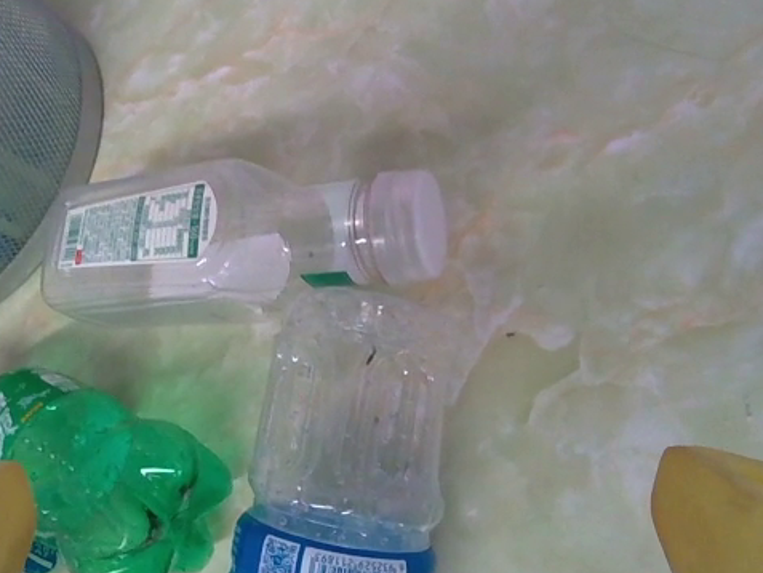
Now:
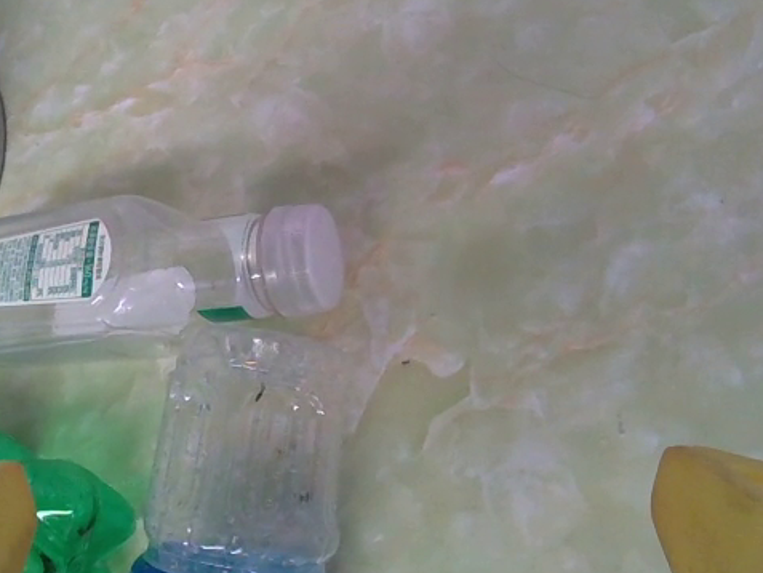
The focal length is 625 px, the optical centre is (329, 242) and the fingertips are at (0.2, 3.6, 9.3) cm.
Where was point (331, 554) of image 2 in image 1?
[437, 522]
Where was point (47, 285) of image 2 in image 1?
[153, 246]
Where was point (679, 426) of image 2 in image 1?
out of view
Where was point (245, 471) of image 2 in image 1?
[354, 434]
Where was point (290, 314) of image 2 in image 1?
[395, 281]
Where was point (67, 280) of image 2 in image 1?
[174, 241]
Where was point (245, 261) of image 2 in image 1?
[351, 226]
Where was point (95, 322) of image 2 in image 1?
[200, 283]
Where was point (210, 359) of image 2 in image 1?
[318, 321]
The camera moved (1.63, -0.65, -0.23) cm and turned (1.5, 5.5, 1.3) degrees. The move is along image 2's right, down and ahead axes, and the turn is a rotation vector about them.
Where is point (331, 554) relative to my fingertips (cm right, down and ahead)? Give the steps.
Same point in image 1: (437, 522)
Lens distortion: small
Corrected for the turn = (437, 522) rotated by (-1.5, -5.5, -1.3) degrees = (383, 536)
Disparity in x = 383 - 331 = 52 px
Pixels from centre = 383 - 329 = 54 px
Depth = (focal length * move right - pixels from centre * move ahead) / disparity = (625 * 1.63 - 54 * (-0.23)) / 52 = (1018.75 - (-12.42)) / 52 = 1031.17 / 52 = 19.8 cm
Right of the camera = (x - centre x) * depth / focal length = (331 - 329) * 19.8 / 625 = 0.1 cm
Down from the camera = (y - centre y) * depth / focal length = (554 - 242) * 19.8 / 625 = 9.9 cm
From the fingertips = (right, down, depth) - fingertips = (0.1, 9.9, 19.8) - (0.2, 3.6, 9.3) = (-0.1, 6.3, 10.5) cm
Would the fingertips close on that exact spot? no
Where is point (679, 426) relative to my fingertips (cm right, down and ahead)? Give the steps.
Same point in image 1: out of view, so can't triangulate
Depth by eye ~ 19.7 cm
Right of the camera ~ 11.2 cm
Down from the camera ~ 5.9 cm
From the fingertips = (right, down, depth) - fingertips = (11.2, 5.9, 19.7) - (0.2, 3.6, 9.3) = (11.0, 2.3, 10.4) cm
Would the fingertips close on that exact spot? no
